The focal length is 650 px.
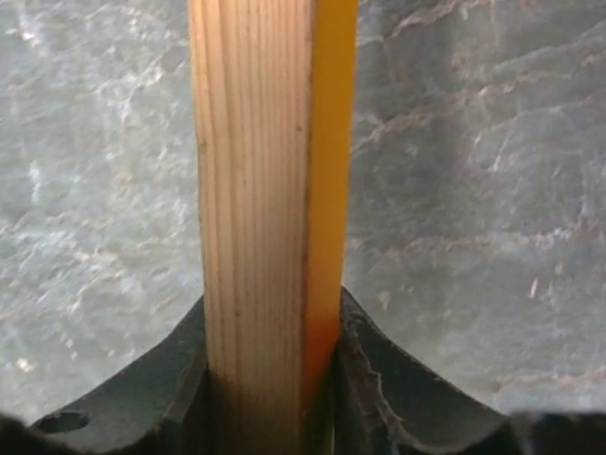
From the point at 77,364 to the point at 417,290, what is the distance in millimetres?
110

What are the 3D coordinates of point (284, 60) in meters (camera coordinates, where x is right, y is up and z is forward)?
(-0.002, 0.021, 0.080)

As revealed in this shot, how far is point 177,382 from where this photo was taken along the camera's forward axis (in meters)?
0.09

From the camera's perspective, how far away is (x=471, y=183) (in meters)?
0.16

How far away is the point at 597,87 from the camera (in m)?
0.15

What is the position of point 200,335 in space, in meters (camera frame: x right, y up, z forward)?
(-0.017, -0.018, 0.108)

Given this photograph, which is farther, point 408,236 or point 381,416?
point 408,236

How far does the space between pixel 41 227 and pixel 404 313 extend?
0.345ft

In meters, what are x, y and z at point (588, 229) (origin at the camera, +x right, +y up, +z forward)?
(0.071, 0.000, 0.164)

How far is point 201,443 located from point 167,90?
0.10 metres

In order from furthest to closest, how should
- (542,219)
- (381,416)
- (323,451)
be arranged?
(542,219) → (323,451) → (381,416)

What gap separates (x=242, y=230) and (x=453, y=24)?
83mm

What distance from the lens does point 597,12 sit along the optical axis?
0.461 feet

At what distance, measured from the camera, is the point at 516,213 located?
0.538 feet

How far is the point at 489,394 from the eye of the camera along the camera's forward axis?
0.628 ft

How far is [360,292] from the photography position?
0.590ft

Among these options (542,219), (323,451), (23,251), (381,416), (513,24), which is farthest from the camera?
(23,251)

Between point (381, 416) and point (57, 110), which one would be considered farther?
point (57, 110)

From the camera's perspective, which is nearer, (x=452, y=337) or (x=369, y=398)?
(x=369, y=398)

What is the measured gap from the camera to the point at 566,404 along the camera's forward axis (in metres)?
0.19

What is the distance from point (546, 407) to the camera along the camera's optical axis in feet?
0.63

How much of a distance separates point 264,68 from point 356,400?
0.146 ft

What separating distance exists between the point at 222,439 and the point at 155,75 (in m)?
0.09
